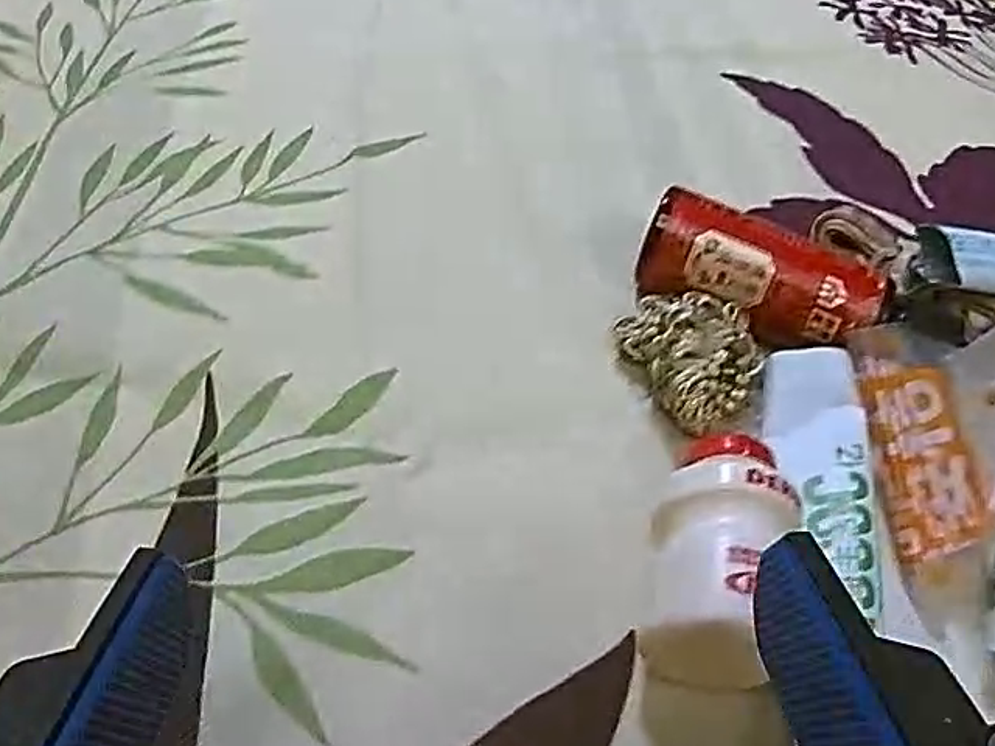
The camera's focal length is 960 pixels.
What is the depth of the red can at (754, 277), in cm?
19.9
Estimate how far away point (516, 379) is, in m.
0.19
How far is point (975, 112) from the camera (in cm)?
28.0
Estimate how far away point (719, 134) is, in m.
0.25
